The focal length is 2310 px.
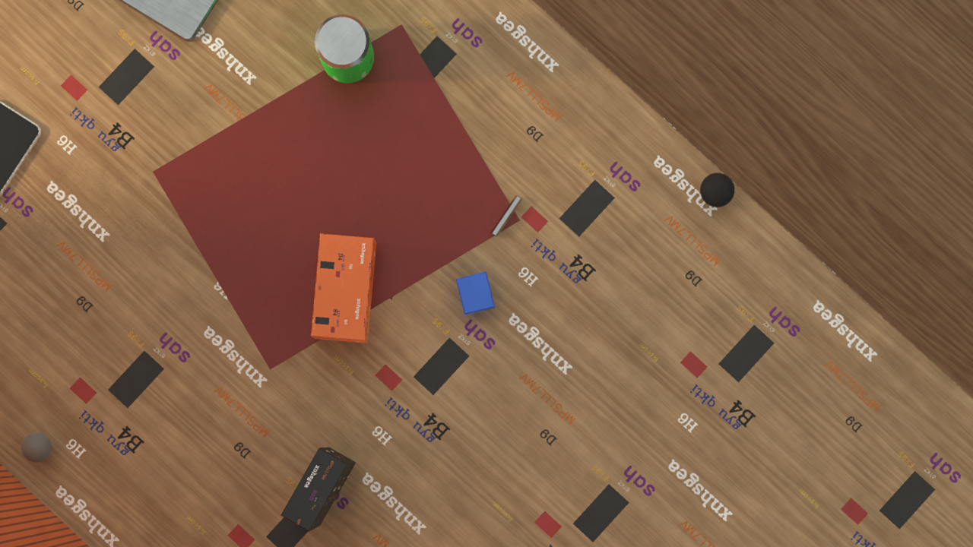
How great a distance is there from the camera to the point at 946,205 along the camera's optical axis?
3584 millimetres

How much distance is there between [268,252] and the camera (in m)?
2.872

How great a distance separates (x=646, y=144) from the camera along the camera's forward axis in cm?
288.4

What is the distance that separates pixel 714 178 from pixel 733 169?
75.3 cm

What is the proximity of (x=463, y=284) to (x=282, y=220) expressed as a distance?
241 millimetres

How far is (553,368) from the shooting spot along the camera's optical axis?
286.4 centimetres

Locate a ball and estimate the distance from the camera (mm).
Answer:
[36,447], 2819 mm

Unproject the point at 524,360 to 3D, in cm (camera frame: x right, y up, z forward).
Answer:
(4.7, -10.8, 286.4)

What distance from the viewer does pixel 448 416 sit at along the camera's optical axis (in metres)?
2.859

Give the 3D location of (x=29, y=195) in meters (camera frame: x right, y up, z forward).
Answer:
(-0.571, 0.097, 2.878)

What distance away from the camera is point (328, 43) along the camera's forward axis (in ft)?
9.081

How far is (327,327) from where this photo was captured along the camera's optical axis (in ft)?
9.161

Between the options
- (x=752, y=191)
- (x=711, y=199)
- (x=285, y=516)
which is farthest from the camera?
(x=752, y=191)

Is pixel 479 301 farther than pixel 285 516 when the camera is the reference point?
Yes

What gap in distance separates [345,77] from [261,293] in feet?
0.948

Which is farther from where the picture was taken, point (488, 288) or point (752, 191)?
point (752, 191)

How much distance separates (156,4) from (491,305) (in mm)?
564

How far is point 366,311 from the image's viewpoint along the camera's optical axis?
2794 mm
